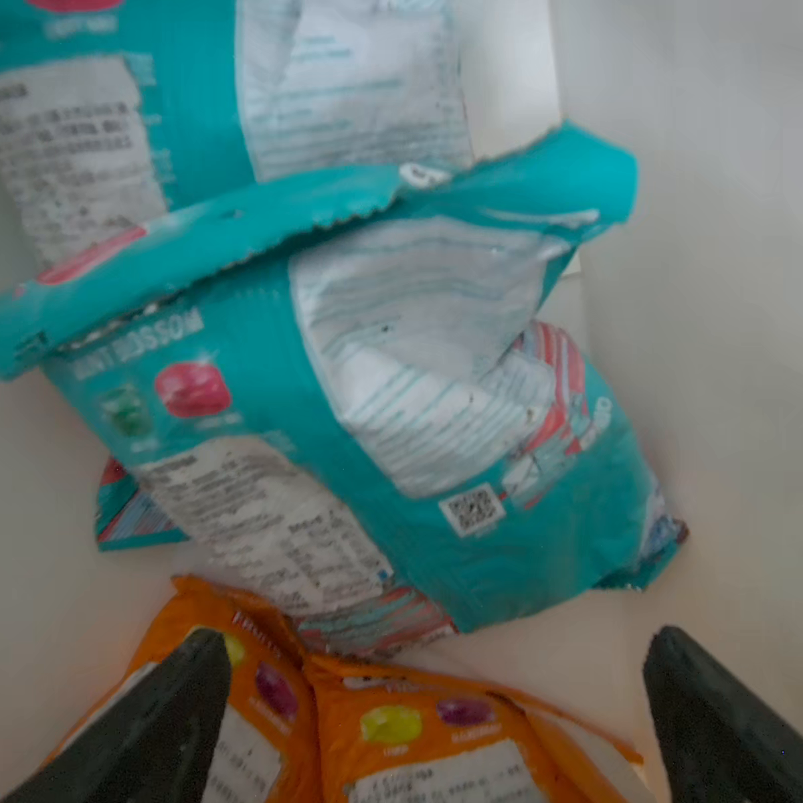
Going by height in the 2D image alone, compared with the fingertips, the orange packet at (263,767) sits lower.
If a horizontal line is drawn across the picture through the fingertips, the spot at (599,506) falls above it.
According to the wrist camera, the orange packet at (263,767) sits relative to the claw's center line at 2 inches down.
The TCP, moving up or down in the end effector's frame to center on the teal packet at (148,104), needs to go 4 inches up.
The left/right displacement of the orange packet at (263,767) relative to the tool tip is 2 inches to the left.
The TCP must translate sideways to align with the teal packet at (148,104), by 2 inches to the left.
